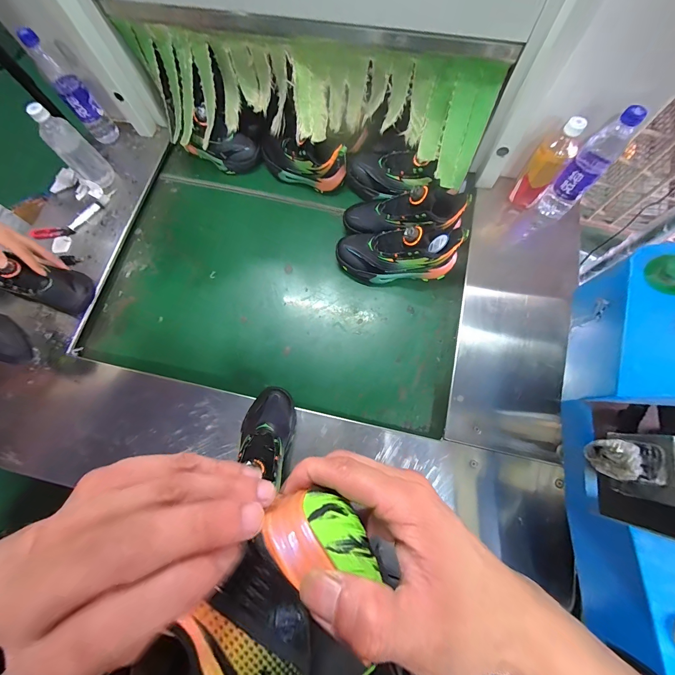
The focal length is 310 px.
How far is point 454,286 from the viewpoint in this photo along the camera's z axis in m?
0.68

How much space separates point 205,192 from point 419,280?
22.59 inches

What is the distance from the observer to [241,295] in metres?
0.70

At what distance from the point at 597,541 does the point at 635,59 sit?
0.73m

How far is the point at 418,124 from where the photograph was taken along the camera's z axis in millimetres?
633

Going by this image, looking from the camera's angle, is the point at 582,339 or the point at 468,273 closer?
the point at 582,339

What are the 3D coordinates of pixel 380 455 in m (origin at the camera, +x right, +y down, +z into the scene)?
(0.080, 0.220, 0.569)

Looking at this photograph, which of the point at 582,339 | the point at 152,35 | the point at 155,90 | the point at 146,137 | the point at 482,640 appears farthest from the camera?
the point at 146,137

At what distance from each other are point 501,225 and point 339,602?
2.531ft

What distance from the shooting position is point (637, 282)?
404 millimetres

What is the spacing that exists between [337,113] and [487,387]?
64.9 cm

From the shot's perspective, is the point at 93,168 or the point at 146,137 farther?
the point at 146,137

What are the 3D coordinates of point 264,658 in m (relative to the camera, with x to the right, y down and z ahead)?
(-0.032, 0.140, 0.133)

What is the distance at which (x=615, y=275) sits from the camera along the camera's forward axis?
1.417 ft

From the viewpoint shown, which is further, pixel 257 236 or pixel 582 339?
pixel 257 236

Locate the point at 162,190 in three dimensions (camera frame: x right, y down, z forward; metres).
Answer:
(-0.439, -0.370, 0.766)

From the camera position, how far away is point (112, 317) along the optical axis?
0.70 meters

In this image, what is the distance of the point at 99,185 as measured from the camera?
719 mm

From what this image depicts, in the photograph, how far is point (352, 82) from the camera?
614 millimetres

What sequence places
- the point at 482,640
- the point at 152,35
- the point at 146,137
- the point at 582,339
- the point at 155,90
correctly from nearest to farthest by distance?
the point at 482,640 < the point at 582,339 < the point at 152,35 < the point at 155,90 < the point at 146,137

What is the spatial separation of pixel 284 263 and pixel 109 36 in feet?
1.83

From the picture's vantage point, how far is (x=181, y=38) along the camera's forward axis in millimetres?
602

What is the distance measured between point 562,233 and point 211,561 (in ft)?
2.86
